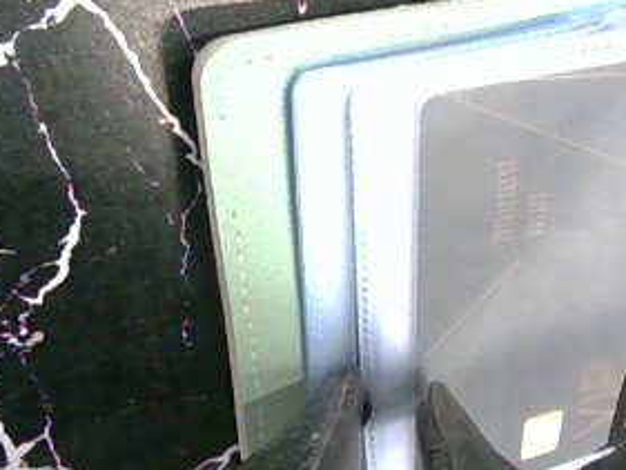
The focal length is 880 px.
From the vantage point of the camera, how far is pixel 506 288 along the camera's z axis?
0.482 feet

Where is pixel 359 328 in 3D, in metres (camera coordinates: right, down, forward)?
(0.008, 0.015, 0.141)

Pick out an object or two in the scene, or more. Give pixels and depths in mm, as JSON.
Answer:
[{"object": "dark grey credit card", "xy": [535, 259], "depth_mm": 146}]

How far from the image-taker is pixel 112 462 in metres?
0.142

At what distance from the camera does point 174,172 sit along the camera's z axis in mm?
127

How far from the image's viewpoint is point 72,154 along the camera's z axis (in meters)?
0.120

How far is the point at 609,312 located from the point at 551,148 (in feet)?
0.124

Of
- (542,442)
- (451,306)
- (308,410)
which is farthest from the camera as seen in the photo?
(542,442)

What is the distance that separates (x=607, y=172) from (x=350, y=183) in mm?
46

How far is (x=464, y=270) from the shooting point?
143 mm

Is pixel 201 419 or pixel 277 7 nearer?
pixel 277 7

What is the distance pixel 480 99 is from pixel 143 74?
0.049m

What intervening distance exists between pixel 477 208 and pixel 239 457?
0.060 m

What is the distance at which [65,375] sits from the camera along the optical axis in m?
0.132

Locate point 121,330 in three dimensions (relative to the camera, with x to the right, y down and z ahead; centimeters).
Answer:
(-2.8, 1.4, 13.3)

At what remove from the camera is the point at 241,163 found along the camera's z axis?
12.4cm

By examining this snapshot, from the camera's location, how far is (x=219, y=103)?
0.120 metres

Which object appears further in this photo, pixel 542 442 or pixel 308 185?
pixel 542 442
